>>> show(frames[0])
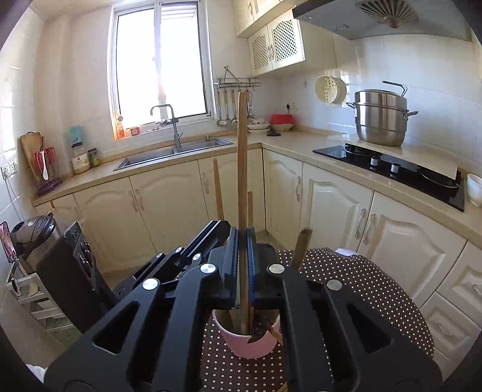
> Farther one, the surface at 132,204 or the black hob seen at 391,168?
surface at 132,204
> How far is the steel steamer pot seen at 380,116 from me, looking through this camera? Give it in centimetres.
58.8
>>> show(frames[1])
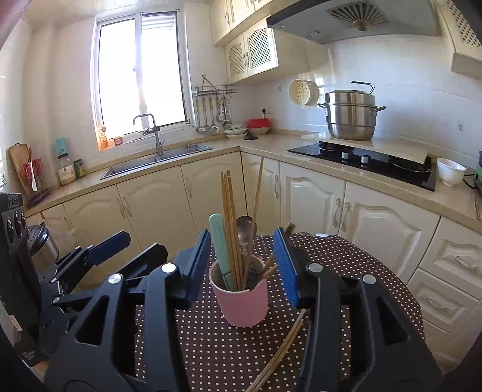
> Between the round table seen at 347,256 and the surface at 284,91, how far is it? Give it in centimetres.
150.3
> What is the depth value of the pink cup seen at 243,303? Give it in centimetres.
21.2
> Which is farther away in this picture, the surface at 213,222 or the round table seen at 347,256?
round table seen at 347,256
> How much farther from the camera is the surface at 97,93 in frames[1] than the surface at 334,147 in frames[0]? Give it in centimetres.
18.3
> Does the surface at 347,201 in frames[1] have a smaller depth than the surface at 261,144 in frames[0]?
yep
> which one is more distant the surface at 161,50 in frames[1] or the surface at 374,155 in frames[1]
surface at 161,50 in frames[1]
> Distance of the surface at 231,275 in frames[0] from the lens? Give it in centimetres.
7.3
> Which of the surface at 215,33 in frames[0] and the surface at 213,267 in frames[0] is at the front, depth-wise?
surface at 213,267 in frames[0]
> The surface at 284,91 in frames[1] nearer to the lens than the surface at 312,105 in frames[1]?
nope
